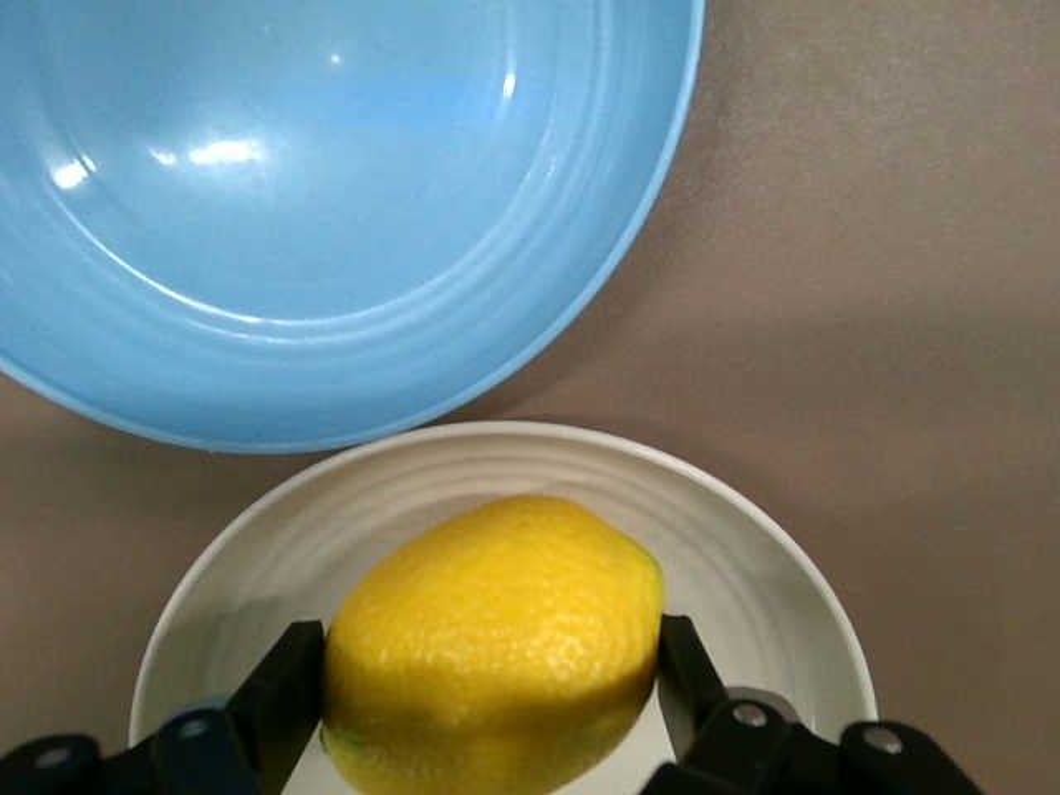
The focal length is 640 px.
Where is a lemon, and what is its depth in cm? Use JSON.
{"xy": [491, 653], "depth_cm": 12.6}
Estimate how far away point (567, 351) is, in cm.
17.1
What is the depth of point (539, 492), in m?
0.164
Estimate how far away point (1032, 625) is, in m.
0.184
